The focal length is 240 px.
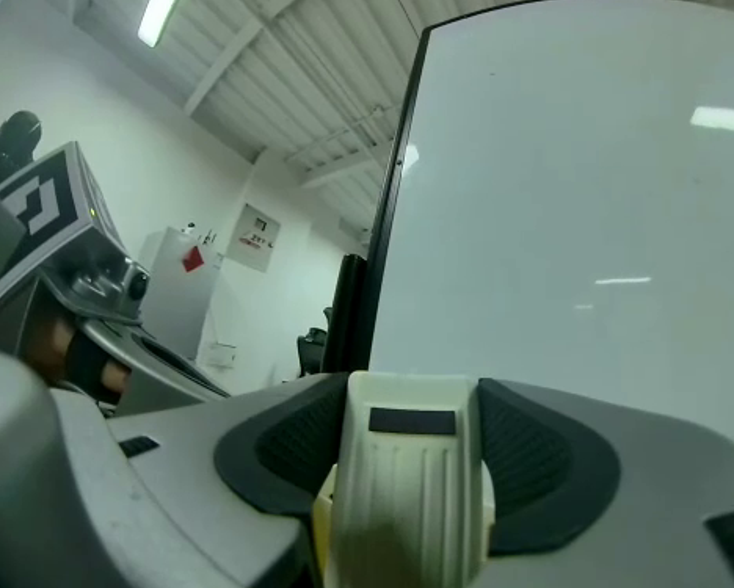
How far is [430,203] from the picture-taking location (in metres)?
0.201

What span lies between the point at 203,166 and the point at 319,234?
4.975ft

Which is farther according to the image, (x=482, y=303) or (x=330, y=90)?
(x=330, y=90)

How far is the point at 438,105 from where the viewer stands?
0.229 m

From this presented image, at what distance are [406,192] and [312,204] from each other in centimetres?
294.4

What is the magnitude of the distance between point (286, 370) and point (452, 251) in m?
2.787

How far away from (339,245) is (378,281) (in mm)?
3163

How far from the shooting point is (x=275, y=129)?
6.774 feet

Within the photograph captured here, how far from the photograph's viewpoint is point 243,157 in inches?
89.61

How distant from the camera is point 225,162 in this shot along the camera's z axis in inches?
83.51

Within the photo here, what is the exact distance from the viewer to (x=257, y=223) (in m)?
2.340

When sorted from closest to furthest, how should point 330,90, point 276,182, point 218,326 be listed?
point 330,90 → point 218,326 → point 276,182

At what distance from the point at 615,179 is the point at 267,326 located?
106.32 inches

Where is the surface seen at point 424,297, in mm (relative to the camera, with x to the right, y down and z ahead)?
(45, 3, 185)

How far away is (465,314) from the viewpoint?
16.2cm

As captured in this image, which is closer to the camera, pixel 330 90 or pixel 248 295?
pixel 330 90

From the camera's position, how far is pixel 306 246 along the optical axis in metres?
2.844

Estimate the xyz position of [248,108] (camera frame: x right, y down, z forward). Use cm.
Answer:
(-123.2, -171.7, 183.0)

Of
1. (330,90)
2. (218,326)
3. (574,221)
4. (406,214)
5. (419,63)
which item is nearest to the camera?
(574,221)

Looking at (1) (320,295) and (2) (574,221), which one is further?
(1) (320,295)

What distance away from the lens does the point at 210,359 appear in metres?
1.996

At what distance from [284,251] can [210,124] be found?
1.579 m

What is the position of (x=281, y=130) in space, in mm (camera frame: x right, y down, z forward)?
(-940, -1619, 2080)
